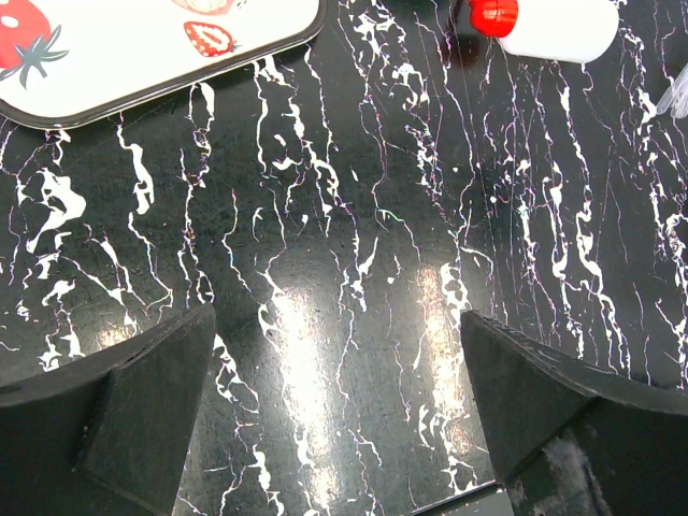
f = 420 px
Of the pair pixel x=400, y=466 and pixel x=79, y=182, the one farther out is pixel x=400, y=466.
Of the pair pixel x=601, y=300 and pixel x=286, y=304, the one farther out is pixel x=601, y=300.
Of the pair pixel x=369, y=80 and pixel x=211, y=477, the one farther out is pixel x=369, y=80.
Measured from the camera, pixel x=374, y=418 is 34.7cm away.
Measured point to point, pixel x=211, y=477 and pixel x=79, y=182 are 23.3cm apart.
